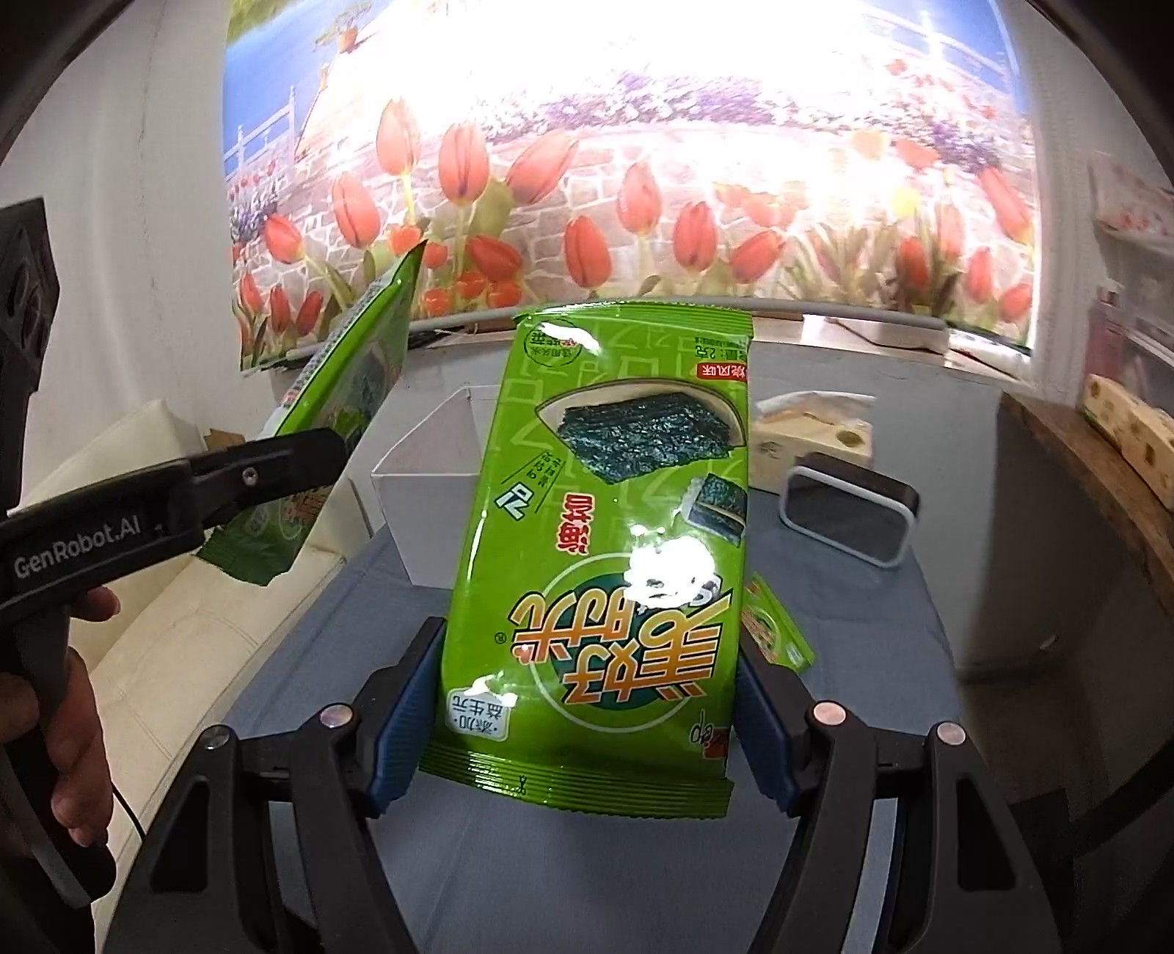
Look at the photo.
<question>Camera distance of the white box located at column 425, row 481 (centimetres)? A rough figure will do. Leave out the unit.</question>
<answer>33</answer>
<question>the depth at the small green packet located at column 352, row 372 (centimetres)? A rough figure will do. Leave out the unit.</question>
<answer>14</answer>
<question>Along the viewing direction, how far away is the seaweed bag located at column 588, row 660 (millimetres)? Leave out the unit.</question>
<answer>98</answer>
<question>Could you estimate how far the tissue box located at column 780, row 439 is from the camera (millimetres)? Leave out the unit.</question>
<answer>433</answer>
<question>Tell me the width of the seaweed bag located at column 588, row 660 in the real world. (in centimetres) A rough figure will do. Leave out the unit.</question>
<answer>7</answer>
